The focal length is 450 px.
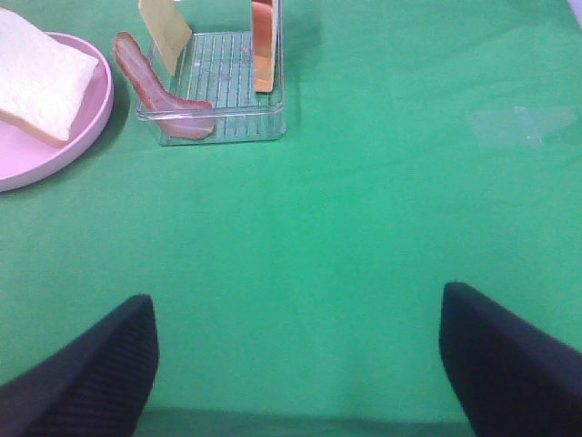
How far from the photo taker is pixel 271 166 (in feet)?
1.369

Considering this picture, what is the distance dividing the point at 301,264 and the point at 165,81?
25.5 cm

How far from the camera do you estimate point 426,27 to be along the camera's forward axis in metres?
0.516

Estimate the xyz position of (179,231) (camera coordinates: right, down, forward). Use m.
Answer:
(-0.093, 0.025, 0.383)

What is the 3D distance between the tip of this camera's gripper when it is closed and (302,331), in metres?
0.220

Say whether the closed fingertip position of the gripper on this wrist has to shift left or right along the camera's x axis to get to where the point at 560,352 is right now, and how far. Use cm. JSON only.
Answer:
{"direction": "right", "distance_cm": 4.8}

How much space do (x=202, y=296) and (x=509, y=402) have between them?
0.286 meters

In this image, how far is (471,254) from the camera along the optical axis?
358 mm

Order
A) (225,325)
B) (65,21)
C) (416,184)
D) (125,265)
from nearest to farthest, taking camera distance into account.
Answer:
(225,325) → (125,265) → (416,184) → (65,21)

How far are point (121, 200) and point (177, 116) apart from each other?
0.295 feet

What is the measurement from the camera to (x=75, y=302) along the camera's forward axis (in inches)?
13.86

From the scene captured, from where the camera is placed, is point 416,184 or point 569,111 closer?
point 416,184

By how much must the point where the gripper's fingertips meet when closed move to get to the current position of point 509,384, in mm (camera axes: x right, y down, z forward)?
(42, 4, -33)

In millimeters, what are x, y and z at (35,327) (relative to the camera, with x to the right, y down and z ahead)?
(-190, 94, 343)

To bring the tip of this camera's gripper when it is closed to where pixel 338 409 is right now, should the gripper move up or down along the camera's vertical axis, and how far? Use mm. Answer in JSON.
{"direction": "down", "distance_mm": 105}

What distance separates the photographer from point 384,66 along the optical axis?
1.587ft

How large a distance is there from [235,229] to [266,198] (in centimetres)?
4.0

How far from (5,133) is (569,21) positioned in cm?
60.6

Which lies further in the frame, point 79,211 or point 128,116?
point 128,116

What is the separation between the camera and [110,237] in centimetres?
38.3

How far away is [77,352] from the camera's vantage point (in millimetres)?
88

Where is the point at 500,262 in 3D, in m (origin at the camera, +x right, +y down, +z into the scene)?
(0.162, 0.047, 0.354)

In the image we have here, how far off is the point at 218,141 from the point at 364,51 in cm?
19.4

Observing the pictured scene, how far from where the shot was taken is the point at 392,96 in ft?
1.505

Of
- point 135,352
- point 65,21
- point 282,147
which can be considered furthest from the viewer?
point 65,21

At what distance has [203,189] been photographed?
15.98 inches

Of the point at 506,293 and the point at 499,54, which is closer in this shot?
the point at 506,293
